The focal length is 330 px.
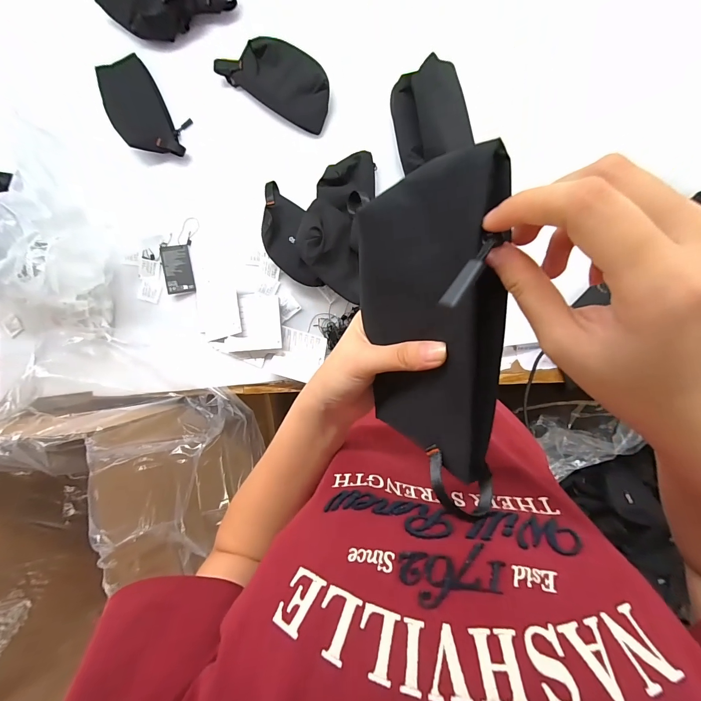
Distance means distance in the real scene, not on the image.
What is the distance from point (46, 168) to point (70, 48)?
28.4cm

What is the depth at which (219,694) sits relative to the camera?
151mm

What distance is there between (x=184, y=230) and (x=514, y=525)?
27.15 inches

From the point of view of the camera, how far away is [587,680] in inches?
5.64

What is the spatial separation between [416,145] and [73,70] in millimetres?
661

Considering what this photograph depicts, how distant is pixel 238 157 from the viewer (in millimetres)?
613

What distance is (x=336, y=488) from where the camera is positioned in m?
0.240

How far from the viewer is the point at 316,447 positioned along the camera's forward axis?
276 millimetres

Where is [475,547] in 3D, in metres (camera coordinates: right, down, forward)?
(0.072, 0.112, 0.188)

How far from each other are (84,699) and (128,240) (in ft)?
2.203

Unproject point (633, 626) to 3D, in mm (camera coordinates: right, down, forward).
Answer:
(136, 133, 158)

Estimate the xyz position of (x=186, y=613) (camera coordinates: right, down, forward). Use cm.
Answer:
(-11.0, 17.7, 22.1)

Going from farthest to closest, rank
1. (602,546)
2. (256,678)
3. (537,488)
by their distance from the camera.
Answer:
(537,488) → (602,546) → (256,678)

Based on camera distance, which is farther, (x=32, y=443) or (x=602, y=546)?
(x=32, y=443)

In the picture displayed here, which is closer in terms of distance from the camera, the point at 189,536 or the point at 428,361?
the point at 428,361

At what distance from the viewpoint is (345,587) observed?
0.575 ft

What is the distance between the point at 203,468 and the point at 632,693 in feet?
1.781

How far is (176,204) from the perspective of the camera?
2.082 feet

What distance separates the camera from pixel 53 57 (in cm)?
62.5

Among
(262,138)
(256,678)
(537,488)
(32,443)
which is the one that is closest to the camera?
(256,678)

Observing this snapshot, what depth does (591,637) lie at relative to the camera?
154mm

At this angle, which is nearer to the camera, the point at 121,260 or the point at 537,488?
the point at 537,488

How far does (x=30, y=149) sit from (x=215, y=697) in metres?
0.790
